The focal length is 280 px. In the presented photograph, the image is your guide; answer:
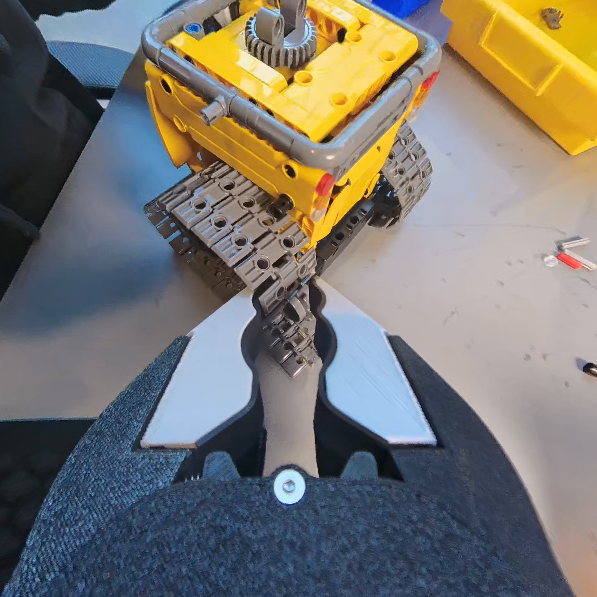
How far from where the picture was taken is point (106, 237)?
0.208 meters

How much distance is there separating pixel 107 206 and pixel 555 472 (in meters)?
0.353

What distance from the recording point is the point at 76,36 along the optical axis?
400 mm

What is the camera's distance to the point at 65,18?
41.0 cm

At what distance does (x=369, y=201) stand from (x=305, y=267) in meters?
0.082

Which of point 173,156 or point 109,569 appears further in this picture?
point 173,156

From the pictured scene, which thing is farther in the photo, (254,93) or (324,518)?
(254,93)

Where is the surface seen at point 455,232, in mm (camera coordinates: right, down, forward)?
(125, -52, 225)

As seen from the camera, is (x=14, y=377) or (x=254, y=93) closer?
(x=254, y=93)

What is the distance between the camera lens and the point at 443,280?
209 millimetres

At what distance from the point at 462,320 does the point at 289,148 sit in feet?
0.558

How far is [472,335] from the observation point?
0.194 metres

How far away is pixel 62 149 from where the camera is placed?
0.225 meters

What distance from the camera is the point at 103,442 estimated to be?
0.060 metres

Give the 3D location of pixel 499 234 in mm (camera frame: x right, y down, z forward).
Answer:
(160, -51, 227)

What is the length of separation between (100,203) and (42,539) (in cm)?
23.7

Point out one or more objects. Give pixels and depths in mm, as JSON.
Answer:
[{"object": "grey track", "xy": [241, 233], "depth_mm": 121}]

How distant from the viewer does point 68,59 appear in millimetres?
370
